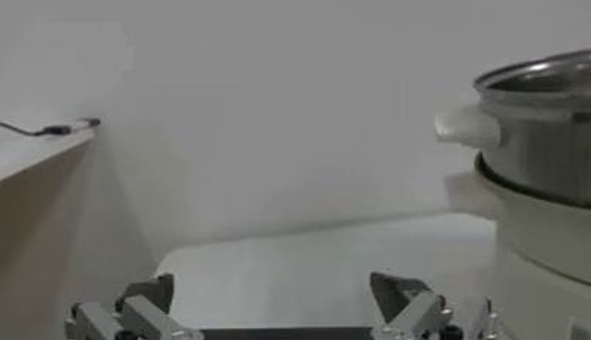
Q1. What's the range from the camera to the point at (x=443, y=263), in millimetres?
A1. 596 millimetres.

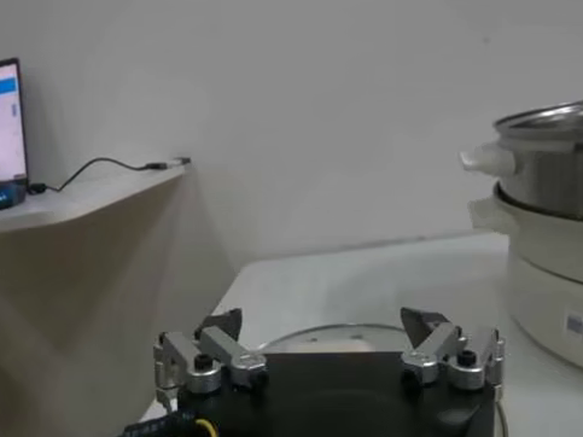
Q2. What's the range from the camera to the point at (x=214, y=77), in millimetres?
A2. 722 millimetres.

